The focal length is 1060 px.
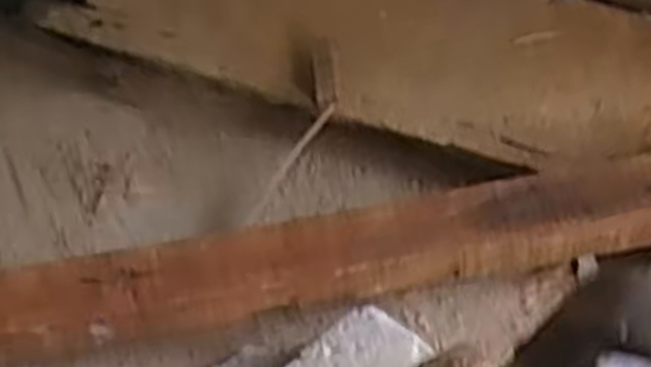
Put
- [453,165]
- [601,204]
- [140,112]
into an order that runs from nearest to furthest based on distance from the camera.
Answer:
1. [601,204]
2. [453,165]
3. [140,112]

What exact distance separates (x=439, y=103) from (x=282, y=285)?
242 mm

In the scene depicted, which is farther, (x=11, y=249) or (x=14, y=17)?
(x=14, y=17)

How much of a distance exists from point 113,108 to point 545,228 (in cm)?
45.2

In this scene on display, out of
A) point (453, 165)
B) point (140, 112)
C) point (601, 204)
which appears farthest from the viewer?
point (140, 112)

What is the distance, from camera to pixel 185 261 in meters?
0.821

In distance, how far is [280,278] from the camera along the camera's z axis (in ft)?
2.693

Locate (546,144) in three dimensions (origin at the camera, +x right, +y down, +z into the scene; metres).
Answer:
(0.192, -0.034, 0.912)

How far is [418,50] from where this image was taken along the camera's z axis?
984mm

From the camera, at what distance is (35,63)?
1088 mm

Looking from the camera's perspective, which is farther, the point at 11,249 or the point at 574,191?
the point at 11,249

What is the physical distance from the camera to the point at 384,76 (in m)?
0.978

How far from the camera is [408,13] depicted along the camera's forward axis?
3.307ft

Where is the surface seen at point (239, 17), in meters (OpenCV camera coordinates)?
(-0.085, -0.164, 1.047)

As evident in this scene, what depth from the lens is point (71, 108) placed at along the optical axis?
3.454ft

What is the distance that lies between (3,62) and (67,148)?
141 millimetres

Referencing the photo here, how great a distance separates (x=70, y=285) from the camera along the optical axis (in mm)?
801

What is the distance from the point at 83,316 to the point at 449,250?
280 mm

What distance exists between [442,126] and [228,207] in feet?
0.670

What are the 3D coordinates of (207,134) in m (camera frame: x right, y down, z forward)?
(-0.111, -0.046, 1.005)

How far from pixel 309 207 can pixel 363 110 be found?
102 mm

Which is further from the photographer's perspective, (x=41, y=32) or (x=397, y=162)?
(x=41, y=32)

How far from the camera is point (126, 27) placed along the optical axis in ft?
3.510
